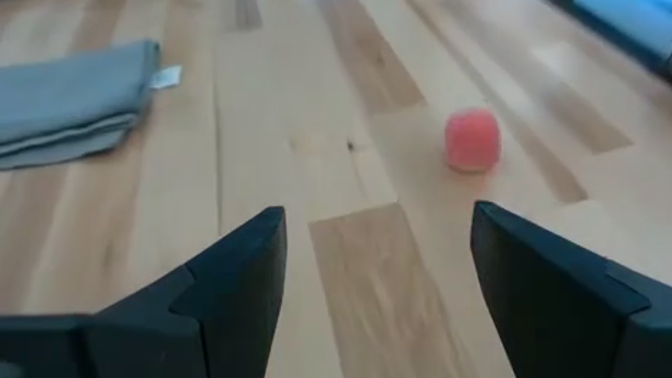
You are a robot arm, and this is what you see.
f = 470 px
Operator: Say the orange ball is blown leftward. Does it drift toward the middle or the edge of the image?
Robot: the middle
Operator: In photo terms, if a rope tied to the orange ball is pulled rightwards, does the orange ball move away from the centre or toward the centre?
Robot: away from the centre
